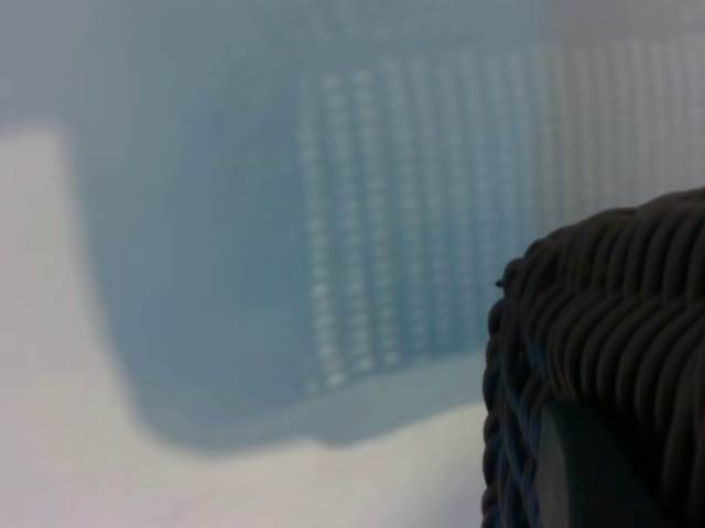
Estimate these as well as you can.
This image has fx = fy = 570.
> How far does point (46, 282) lie from the point of view of this shot?
181 millimetres
> For this photo, is point (664, 61) or point (418, 28) closer to the camera?
point (418, 28)
> Does the camera see point (550, 125) from a shorter distance than point (19, 212)? Yes or no?
no
> What's the depth of point (483, 195) in this frame?
216 millimetres
> How far does point (467, 51) lie from the point of view of this shot?
206 millimetres
